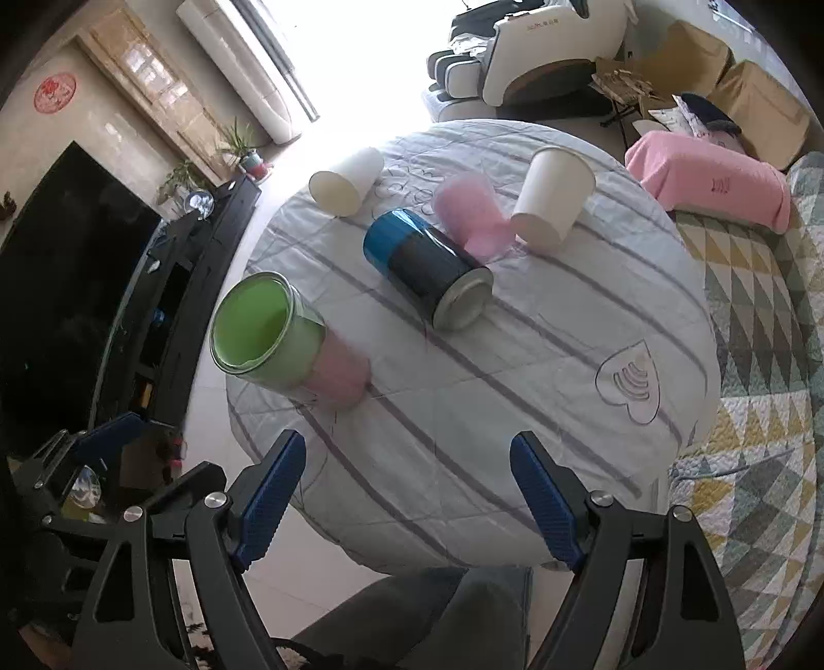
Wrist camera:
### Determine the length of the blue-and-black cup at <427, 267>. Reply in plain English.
In the real world, the longest dimension of the blue-and-black cup at <427, 267> is about 12.2 cm.

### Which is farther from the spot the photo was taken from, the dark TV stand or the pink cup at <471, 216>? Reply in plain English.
Comparing the dark TV stand with the pink cup at <471, 216>, the object at greater depth is the dark TV stand.

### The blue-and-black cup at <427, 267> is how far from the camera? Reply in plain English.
From where the picture was taken, the blue-and-black cup at <427, 267> is about 23.3 cm away.

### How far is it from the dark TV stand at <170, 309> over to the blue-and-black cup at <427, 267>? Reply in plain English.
The direct distance between the dark TV stand and the blue-and-black cup at <427, 267> works out to 161.2 cm.

